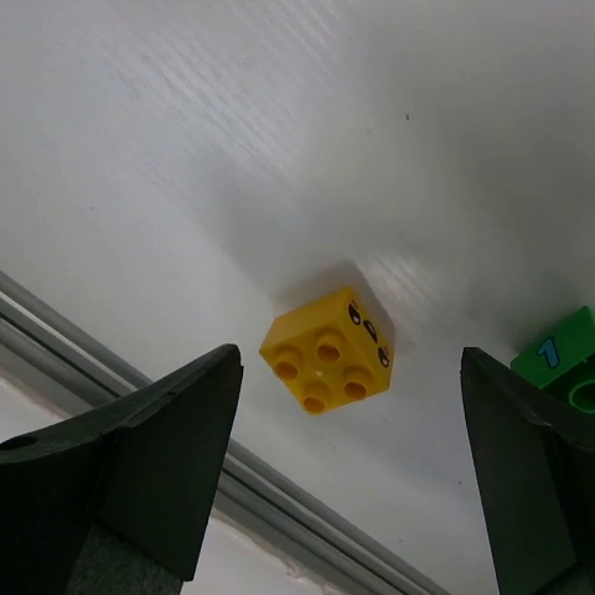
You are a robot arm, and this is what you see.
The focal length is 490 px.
From the lens, the green brick at column 584, row 362 is about 14 cm away.
From the lens, the small yellow brick at column 325, row 347 is about 15 cm away.
To grasp the green brick at column 584, row 362, the jaws have to slide right.
